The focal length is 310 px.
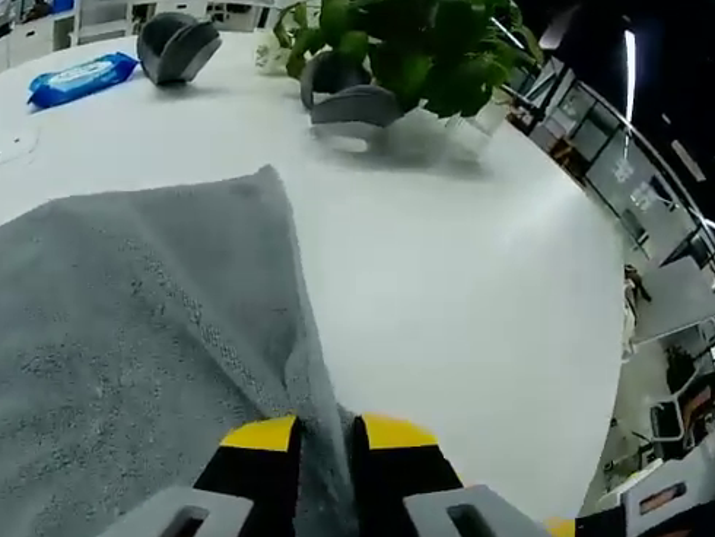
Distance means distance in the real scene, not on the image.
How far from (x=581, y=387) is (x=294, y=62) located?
0.554m

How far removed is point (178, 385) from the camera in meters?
0.121

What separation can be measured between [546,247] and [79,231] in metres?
0.556

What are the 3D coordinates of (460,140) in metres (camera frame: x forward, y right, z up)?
(0.541, 0.202, 0.247)

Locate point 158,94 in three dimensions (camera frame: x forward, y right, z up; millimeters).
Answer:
(300, -260, 237)

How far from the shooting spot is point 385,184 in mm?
328

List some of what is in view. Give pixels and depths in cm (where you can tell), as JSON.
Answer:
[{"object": "grey towel", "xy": [102, 345], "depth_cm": 11.5}, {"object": "blue wipes pack", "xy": [83, 75]}, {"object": "dark grey holder", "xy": [175, 50], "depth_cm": 26.2}, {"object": "white table", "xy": [467, 286], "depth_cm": 27.0}, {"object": "potted plant", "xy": [402, 31], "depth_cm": 30.7}]

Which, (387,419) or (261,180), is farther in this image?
(261,180)

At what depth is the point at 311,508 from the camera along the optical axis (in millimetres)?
109

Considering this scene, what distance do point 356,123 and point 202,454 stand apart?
33.5 centimetres

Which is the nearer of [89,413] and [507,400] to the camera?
[89,413]

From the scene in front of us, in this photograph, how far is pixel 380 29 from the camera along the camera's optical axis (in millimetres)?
314

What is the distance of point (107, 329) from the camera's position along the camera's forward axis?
0.396 feet

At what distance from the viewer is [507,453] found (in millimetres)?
174

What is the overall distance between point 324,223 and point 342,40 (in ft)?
0.914

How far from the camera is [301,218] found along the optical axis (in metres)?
0.242

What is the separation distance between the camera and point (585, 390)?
25.3 centimetres

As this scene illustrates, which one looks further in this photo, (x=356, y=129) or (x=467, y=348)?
(x=356, y=129)
